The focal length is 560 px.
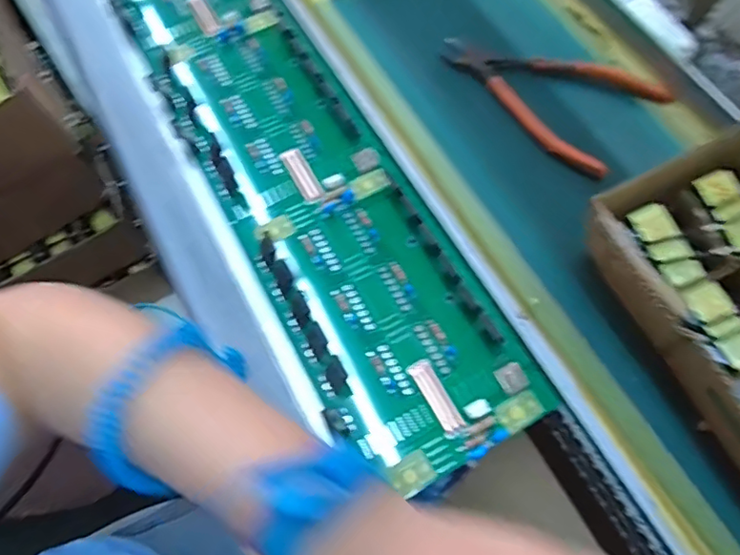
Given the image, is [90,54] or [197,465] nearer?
[197,465]

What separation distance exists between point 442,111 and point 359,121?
0.06m

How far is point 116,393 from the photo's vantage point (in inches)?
8.90

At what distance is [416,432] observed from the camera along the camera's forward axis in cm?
32.3

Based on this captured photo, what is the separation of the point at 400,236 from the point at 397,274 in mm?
27

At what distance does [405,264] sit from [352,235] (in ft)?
0.14

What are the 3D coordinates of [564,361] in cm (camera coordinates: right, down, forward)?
(11.5, 5.0, 33.1)

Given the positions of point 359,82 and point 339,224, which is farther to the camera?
point 359,82

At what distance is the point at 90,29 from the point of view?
1.443 ft

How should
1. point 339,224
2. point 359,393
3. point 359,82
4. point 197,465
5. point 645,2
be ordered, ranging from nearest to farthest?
point 197,465
point 359,393
point 339,224
point 359,82
point 645,2

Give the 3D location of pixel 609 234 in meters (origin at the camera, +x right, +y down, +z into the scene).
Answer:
(0.124, -0.022, 0.287)

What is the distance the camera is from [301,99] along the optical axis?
41.9 centimetres

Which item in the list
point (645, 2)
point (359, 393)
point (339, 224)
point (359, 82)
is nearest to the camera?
point (359, 393)

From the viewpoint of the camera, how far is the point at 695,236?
11.10 inches

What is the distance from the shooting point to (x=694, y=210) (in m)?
0.28

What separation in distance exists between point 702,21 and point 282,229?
436 millimetres

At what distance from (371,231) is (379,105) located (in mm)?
104

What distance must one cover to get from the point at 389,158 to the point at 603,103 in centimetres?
16.4

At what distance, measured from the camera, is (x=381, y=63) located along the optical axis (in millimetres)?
424

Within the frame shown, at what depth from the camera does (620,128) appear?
0.40 meters

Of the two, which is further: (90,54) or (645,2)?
(645,2)

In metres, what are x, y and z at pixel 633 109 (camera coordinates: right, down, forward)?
(0.193, -0.123, 0.409)

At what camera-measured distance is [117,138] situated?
0.39m
